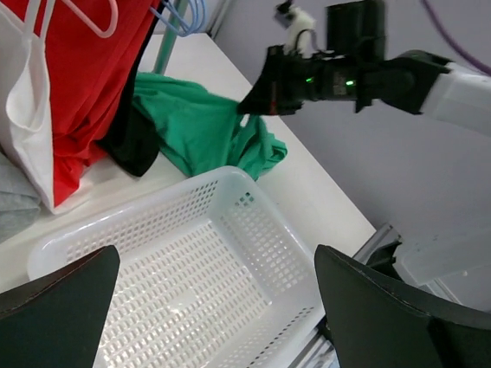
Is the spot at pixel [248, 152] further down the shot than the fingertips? No.
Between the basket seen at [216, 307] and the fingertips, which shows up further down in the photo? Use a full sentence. The basket seen at [216, 307] is further down in the photo.
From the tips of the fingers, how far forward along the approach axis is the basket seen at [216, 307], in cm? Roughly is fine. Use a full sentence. The forward offset of the basket seen at [216, 307] from the gripper's fingertips along the gripper's pointing direction is 13 cm.
